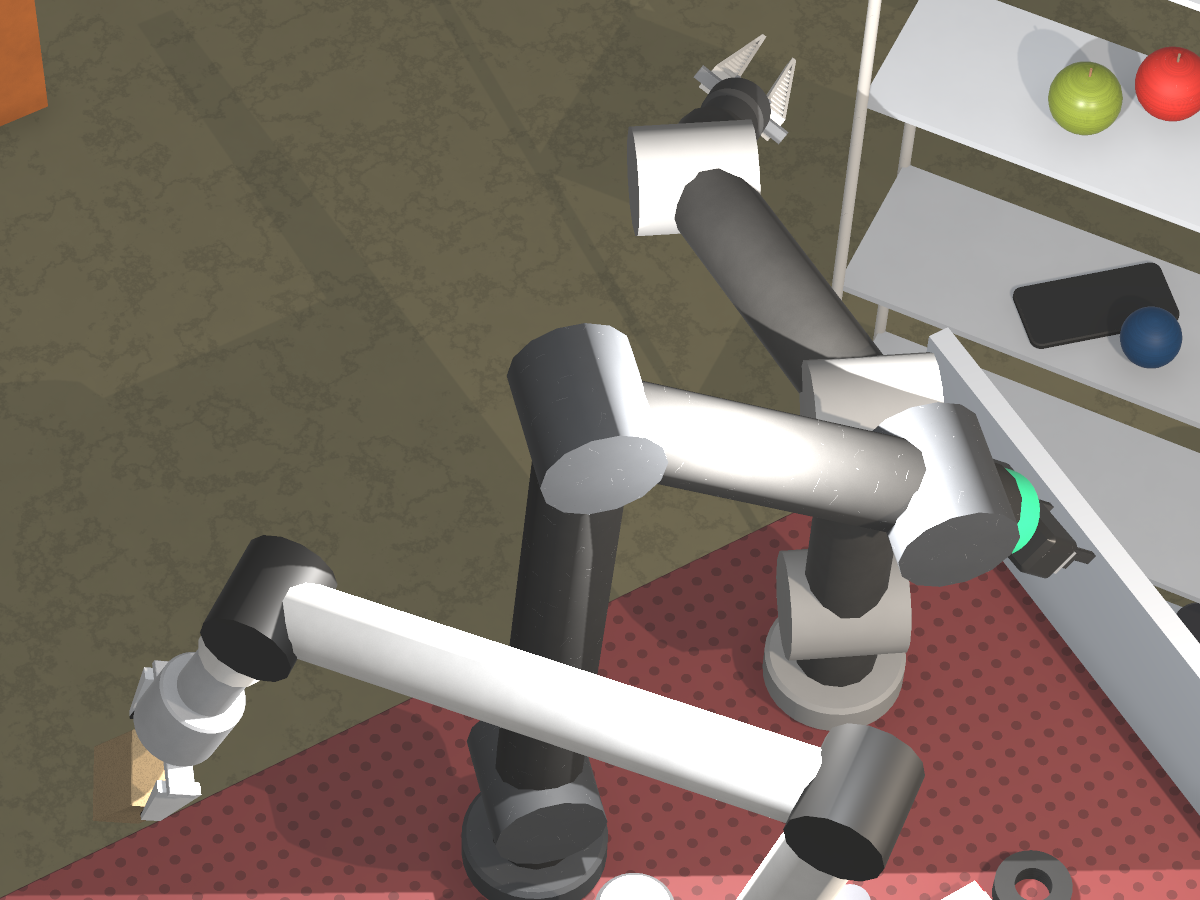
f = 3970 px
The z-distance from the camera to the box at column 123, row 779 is 3.04 m.
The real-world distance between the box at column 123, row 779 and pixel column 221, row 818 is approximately 0.35 m.
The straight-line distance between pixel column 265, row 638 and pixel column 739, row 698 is 0.74 m.
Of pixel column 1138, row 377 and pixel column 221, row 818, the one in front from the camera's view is pixel column 221, row 818.
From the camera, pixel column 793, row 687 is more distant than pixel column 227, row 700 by 0.49 m.
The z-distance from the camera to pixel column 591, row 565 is 2.96 m.
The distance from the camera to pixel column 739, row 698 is 3.46 m.
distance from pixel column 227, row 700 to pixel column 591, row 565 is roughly 0.29 m
